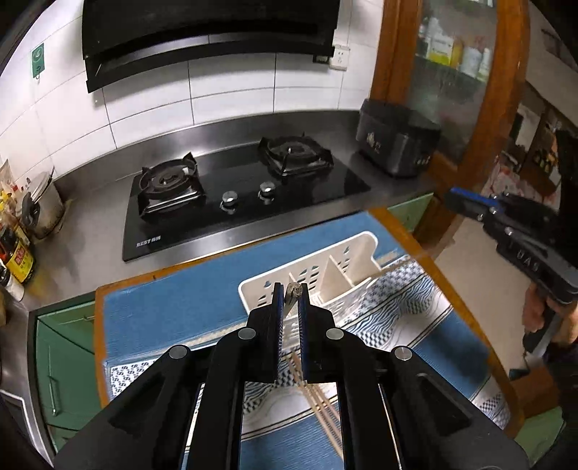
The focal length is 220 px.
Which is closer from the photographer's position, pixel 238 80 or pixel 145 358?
pixel 145 358

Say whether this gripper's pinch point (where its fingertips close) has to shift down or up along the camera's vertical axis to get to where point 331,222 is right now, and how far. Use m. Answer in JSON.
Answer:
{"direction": "up", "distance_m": 0.062}

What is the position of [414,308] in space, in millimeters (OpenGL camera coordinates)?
(239, -146, -369)

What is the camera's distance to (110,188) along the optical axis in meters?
0.623

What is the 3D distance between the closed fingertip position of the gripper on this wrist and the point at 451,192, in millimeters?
155

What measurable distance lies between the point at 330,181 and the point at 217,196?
34.6 cm

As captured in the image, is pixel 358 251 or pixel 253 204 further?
pixel 253 204

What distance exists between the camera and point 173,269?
1.363 feet

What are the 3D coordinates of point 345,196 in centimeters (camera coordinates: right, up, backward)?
(16.1, 10.8, -63.7)

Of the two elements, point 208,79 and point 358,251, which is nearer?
point 358,251

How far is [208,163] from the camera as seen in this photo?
729 millimetres

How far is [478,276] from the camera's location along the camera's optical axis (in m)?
1.356

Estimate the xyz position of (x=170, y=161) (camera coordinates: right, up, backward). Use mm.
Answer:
(-401, 239, -634)

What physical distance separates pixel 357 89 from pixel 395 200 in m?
0.629

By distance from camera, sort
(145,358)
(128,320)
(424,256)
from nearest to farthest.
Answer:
(145,358) → (128,320) → (424,256)

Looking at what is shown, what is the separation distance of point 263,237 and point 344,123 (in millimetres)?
789

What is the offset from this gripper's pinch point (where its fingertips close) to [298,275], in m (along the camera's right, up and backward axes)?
(0.010, -0.020, -0.159)

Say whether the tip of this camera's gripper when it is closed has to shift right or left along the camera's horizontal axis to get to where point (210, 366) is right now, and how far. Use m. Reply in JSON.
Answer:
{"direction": "left", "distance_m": 0.026}

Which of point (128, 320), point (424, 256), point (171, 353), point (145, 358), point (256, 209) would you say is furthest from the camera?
point (256, 209)

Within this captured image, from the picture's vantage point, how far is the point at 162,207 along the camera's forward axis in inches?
21.64

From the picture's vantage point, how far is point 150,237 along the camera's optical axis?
48.2 cm

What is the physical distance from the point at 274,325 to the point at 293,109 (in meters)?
0.954

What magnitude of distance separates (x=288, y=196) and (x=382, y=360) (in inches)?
22.60

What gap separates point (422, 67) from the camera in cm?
64.5

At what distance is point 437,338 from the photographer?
0.322 metres

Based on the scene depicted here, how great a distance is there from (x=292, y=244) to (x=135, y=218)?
45.3 centimetres

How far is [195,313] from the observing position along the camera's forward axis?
0.350 meters
